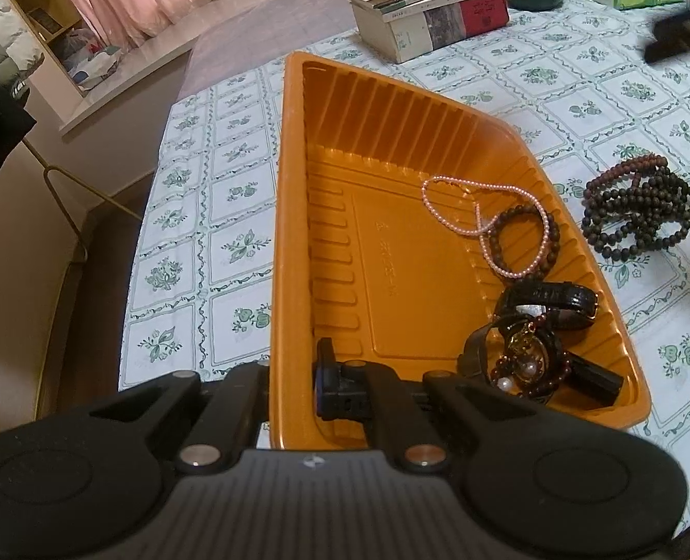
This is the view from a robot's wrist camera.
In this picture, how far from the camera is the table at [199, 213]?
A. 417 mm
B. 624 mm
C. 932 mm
A
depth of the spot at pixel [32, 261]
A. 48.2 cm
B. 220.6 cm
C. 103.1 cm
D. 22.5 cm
C
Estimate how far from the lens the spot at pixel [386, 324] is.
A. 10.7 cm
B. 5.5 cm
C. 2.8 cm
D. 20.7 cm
D
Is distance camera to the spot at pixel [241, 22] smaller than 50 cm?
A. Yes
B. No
B
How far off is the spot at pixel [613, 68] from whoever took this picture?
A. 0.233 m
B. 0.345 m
B
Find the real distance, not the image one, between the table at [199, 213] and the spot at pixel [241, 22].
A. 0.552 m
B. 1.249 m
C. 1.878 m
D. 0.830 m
D
